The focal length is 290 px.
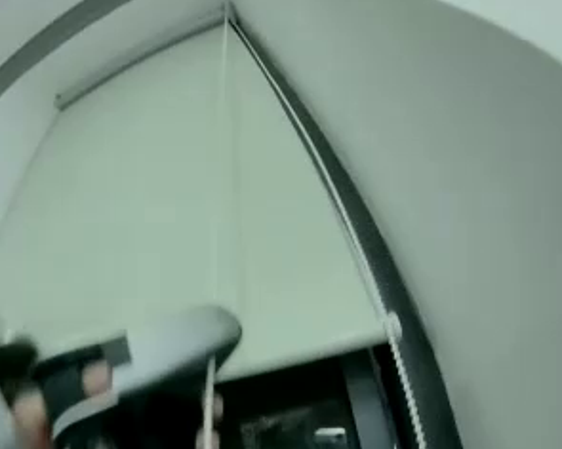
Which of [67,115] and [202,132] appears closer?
[202,132]

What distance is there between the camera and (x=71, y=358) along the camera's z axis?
10.5 centimetres

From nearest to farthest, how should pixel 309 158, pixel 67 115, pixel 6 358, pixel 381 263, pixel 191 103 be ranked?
1. pixel 6 358
2. pixel 381 263
3. pixel 309 158
4. pixel 191 103
5. pixel 67 115

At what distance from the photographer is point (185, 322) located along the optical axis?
0.459ft

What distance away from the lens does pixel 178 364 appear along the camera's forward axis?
0.12 metres

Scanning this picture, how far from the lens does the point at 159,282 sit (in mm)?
322

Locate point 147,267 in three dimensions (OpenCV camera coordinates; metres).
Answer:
(-0.169, 0.048, 0.342)

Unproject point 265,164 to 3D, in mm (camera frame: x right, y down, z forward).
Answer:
(-21, -86, 424)

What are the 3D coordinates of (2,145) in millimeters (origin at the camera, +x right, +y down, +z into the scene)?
(-801, -303, 662)

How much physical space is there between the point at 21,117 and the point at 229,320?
112.9 centimetres

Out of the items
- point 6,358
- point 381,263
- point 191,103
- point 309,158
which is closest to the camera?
point 6,358

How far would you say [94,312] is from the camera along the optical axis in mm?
312

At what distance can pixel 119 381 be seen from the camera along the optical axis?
10.4 centimetres

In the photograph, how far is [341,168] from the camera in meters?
0.40

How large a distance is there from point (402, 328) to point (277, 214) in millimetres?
193

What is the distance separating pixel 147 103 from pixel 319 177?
551 mm

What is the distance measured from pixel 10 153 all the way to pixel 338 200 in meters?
0.95

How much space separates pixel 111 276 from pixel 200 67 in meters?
0.65

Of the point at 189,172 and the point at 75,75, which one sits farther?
the point at 75,75

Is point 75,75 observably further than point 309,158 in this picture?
Yes

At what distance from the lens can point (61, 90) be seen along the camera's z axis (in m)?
1.00

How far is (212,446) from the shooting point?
0.12 meters

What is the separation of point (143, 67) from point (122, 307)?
0.97 meters
